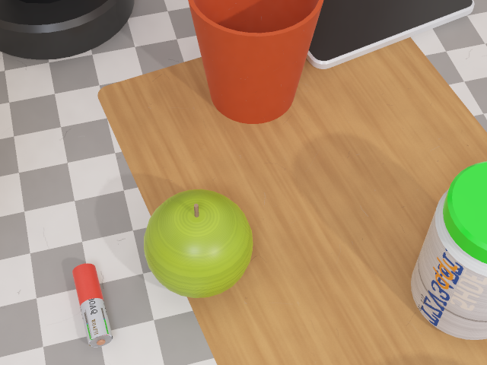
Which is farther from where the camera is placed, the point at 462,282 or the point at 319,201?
the point at 319,201

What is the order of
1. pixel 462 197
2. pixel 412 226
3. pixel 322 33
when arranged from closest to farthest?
1. pixel 462 197
2. pixel 412 226
3. pixel 322 33

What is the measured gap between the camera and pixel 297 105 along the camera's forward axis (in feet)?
1.900

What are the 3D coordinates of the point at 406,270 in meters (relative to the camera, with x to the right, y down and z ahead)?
(0.102, 0.055, 0.499)

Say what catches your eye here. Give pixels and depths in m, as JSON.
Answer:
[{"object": "battery", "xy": [92, 305], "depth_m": 0.466}]

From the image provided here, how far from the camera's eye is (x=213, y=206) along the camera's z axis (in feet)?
1.493

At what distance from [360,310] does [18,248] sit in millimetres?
218

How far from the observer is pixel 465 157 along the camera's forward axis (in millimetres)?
553

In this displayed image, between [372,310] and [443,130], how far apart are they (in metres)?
0.156

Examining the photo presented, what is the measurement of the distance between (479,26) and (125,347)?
1.234 feet

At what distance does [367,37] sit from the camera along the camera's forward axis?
61.0 centimetres

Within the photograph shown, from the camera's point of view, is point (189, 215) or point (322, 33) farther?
point (322, 33)

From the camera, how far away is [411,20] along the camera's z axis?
621 mm

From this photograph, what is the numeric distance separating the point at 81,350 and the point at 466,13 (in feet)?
1.298

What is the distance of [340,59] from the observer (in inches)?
23.55

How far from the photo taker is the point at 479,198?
41.3 centimetres

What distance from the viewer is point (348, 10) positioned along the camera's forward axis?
2.059 feet

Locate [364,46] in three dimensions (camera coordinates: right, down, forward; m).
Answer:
(0.092, -0.103, 0.604)
